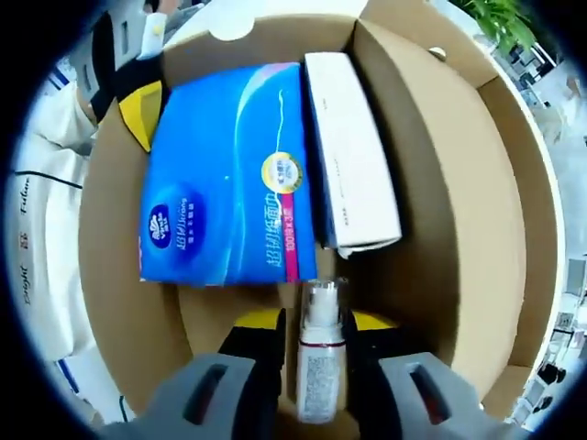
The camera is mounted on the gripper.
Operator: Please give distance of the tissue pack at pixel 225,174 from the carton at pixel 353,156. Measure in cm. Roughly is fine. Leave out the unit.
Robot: 6
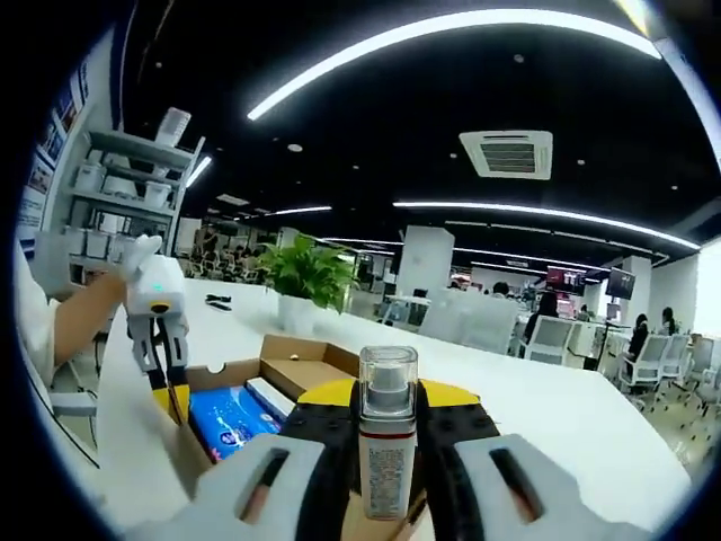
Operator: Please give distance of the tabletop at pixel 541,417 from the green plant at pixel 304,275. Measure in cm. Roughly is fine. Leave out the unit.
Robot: 79
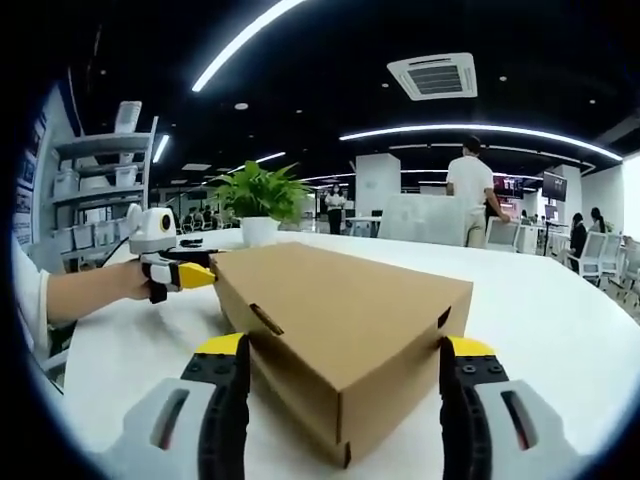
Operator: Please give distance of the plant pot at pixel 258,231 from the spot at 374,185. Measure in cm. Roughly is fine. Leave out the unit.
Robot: 486
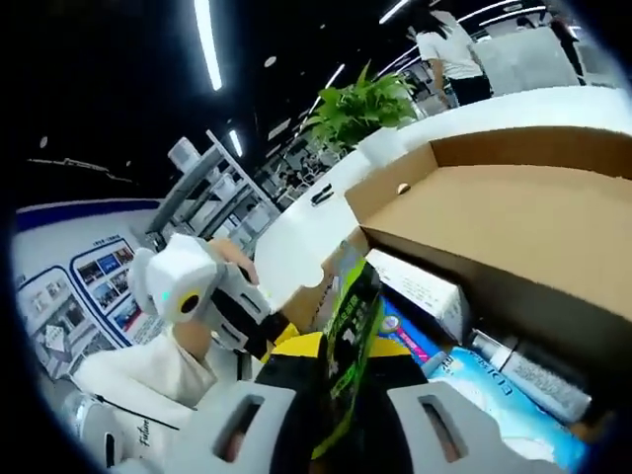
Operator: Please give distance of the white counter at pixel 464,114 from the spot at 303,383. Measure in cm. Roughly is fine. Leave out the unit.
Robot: 93
